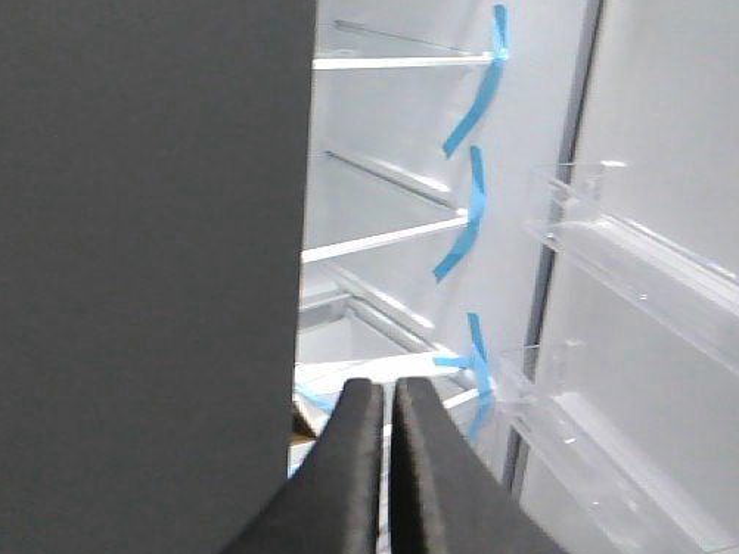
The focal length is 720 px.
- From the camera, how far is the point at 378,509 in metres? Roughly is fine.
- 0.09 metres
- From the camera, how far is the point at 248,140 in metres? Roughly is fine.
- 0.37 metres
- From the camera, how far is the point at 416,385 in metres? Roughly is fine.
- 0.11 metres
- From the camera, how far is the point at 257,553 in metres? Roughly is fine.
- 0.07 metres
